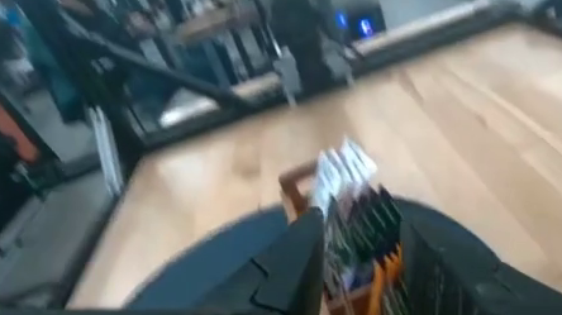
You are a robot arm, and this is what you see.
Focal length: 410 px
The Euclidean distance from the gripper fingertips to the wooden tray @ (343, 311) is 187 mm.
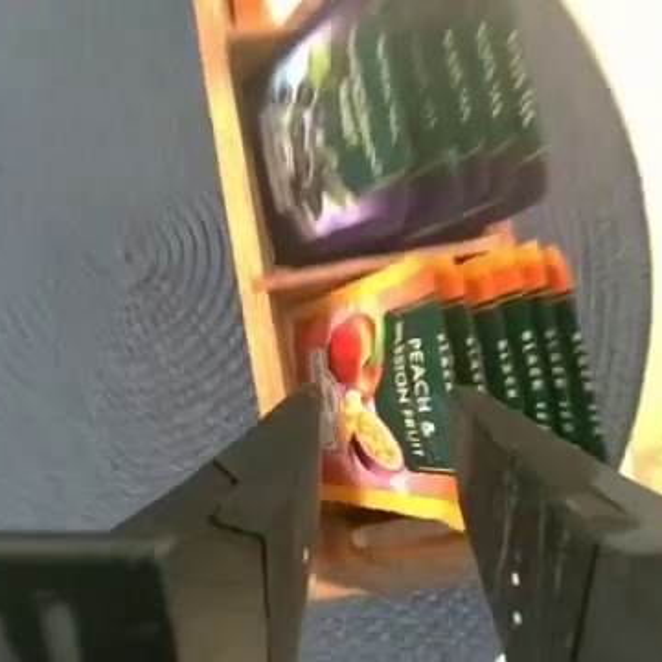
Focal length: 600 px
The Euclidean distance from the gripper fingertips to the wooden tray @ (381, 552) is 55 mm.
